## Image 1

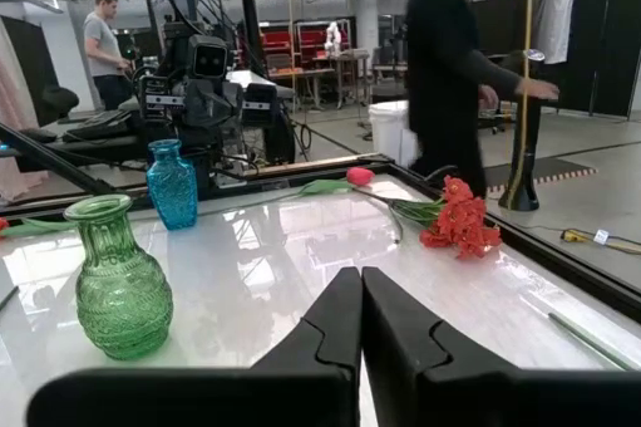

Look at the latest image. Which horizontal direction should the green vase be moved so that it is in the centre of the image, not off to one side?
Right.

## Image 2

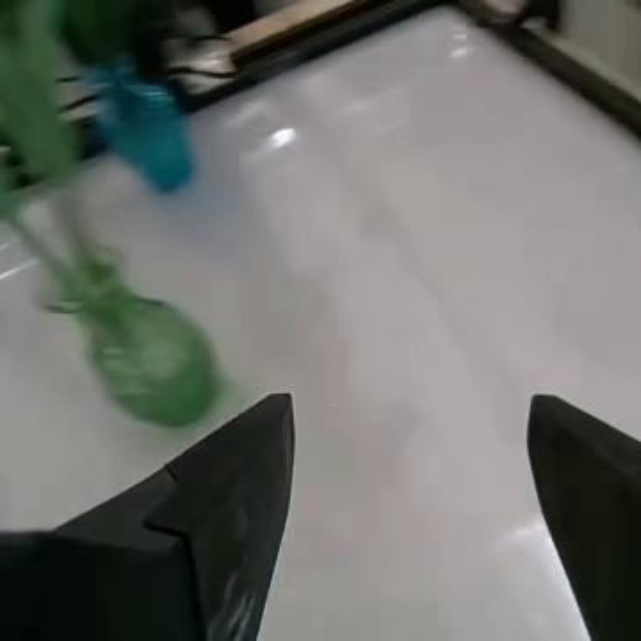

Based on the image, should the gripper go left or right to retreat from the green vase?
Right.

